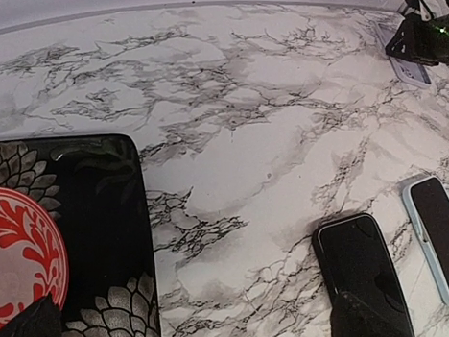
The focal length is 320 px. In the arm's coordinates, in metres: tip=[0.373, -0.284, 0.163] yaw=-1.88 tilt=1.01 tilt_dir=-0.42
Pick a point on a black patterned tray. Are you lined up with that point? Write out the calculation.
Black patterned tray: at (86, 180)
Where the gripper would land if lowered vertically: (163, 328)
Error right in the image ≈ -0.070 m
Error up in the image ≈ 0.116 m
Image right, in the arm's axes = (cos(yaw), sin(yaw)) = (cos(-1.88), sin(-1.88)) = (-0.304, -0.953)
Image up, in the arm's axes = (-sin(yaw), cos(yaw)) = (0.953, -0.304)
Move = error right × image right + error up × image up = -0.070 × (-0.304, -0.953) + 0.116 × (0.953, -0.304) = (0.132, 0.031) m
Goal = tip + move = (0.373, -0.284) + (0.132, 0.031) = (0.505, -0.253) m
Length of the move = √(0.132² + 0.031²) = 0.136 m
Lined up (within 0.02 m)? 0.136 ≥ 0.02, so no
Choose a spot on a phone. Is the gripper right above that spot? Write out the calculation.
Phone: at (355, 262)
Where the gripper would land if lowered vertically: (163, 328)
Error right in the image ≈ 0.170 m
Error up in the image ≈ 0.045 m
Image right, in the arm's axes = (cos(yaw), sin(yaw)) = (cos(-1.88), sin(-1.88)) = (-0.304, -0.953)
Image up, in the arm's axes = (-sin(yaw), cos(yaw)) = (0.953, -0.304)
Move = error right × image right + error up × image up = 0.170 × (-0.304, -0.953) + 0.045 × (0.953, -0.304) = (-0.009, -0.176) m
Goal = tip + move = (0.373, -0.284) + (-0.009, -0.176) = (0.364, -0.460) m
Length of the move = √((-0.009)² + (-0.176)²) = 0.176 m
Lined up (within 0.02 m)? 0.176 ≥ 0.02, so no
